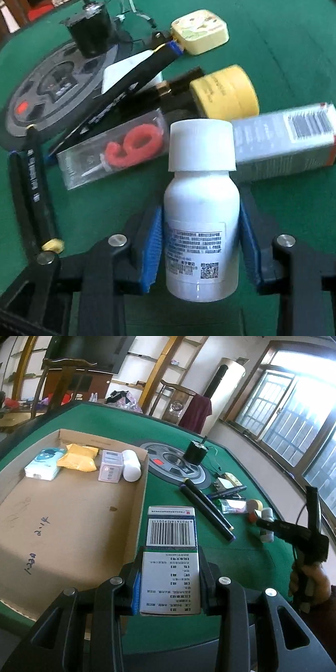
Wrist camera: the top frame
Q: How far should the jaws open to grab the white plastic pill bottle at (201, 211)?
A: 31 mm
